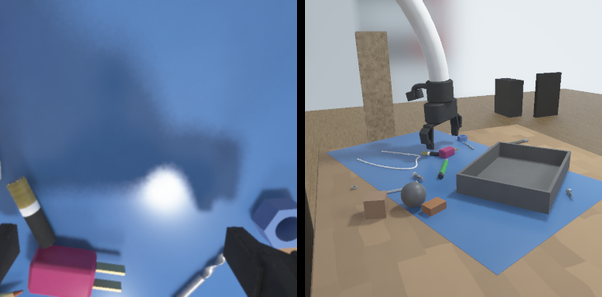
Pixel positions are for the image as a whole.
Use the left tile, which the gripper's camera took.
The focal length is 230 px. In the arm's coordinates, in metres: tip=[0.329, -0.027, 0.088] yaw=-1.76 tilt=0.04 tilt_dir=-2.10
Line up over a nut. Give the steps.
Nut: pixel (289, 228)
Spot straight below the gripper: (120, 215)
Error right in the image ≈ 0.104 m
Error up in the image ≈ -0.007 m
Image right, in the arm's axes = (cos(yaw), sin(yaw)) = (cos(-1.76), sin(-1.76)) = (-0.188, -0.982)
Image up, in the arm's axes = (-sin(yaw), cos(yaw)) = (0.982, -0.188)
Move = error right × image right + error up × image up = 0.104 × (-0.188, -0.982) + (-0.007) × (0.982, -0.188) = (-0.026, -0.101) m
Target = tip + move = (0.329, -0.027) + (-0.026, -0.101) = (0.303, -0.128) m
Distance to move = √((-0.026)² + (-0.101)²) = 0.104 m
Lined up before moving (within 0.02 m)? 0.104 ≥ 0.02, so no
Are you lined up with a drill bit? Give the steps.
Drill bit: pixel (200, 277)
Spot straight below the gripper: (120, 215)
Error right in the image ≈ 0.054 m
Error up in the image ≈ -0.045 m
Image right, in the arm's axes = (cos(yaw), sin(yaw)) = (cos(-1.76), sin(-1.76)) = (-0.188, -0.982)
Image up, in the arm's axes = (-sin(yaw), cos(yaw)) = (0.982, -0.188)
Move = error right × image right + error up × image up = 0.054 × (-0.188, -0.982) + (-0.045) × (0.982, -0.188) = (-0.054, -0.045) m
Target = tip + move = (0.329, -0.027) + (-0.054, -0.045) = (0.275, -0.072) m
Distance to move = √((-0.054)² + (-0.045)²) = 0.070 m
Lined up (within 0.02 m)? 0.070 ≥ 0.02, so no
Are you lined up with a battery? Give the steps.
Battery: pixel (31, 211)
Spot straight below the gripper: (120, 215)
Error right in the image ≈ -0.050 m
Error up in the image ≈ 0.009 m
Image right, in the arm's axes = (cos(yaw), sin(yaw)) = (cos(-1.76), sin(-1.76)) = (-0.188, -0.982)
Image up, in the arm's axes = (-sin(yaw), cos(yaw)) = (0.982, -0.188)
Move = error right × image right + error up × image up = -0.050 × (-0.188, -0.982) + 0.009 × (0.982, -0.188) = (0.018, 0.047) m
Target = tip + move = (0.329, -0.027) + (0.018, 0.047) = (0.347, 0.020) m
Distance to move = √(0.018² + 0.047²) = 0.050 m
Lined up (within 0.02 m)? 0.050 ≥ 0.02, so no
